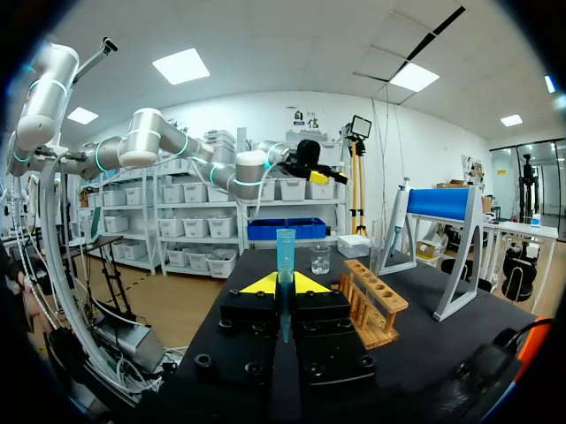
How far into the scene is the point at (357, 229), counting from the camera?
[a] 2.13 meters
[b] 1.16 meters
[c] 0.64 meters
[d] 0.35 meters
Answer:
a
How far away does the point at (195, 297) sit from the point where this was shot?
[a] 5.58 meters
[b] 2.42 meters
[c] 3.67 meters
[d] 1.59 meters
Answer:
d
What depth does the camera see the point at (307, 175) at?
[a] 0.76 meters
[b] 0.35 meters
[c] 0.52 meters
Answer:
c
